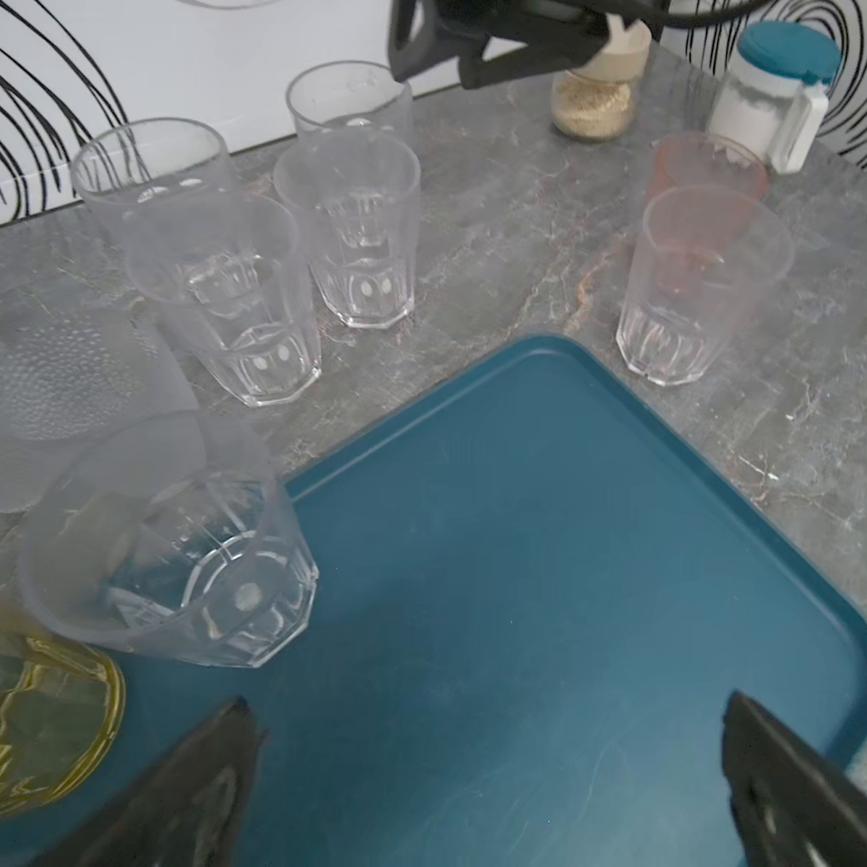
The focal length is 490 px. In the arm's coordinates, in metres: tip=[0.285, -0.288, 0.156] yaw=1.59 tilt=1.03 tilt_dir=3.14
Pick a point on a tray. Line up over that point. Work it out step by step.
Tray: pixel (560, 588)
Going straight down, the gripper lands at: (474, 747)
Error right in the picture ≈ 0.044 m
Error up in the picture ≈ 0.067 m
Picture right, in the arm's axes = (cos(yaw), sin(yaw)) = (cos(1.59), sin(1.59)) = (-0.019, 1.000)
Picture up, in the arm's axes = (-sin(yaw), cos(yaw)) = (-1.000, -0.019)
Move = error right × picture right + error up × picture up = 0.044 × (-0.019, 1.000) + 0.067 × (-1.000, -0.019) = (-0.068, 0.043) m
Target = tip + move = (0.285, -0.288) + (-0.068, 0.043) = (0.217, -0.245) m
Length of the move = √((-0.068)² + 0.043²) = 0.080 m
Lined up to begin with (within 0.02 m)? 0.080 ≥ 0.02, so no
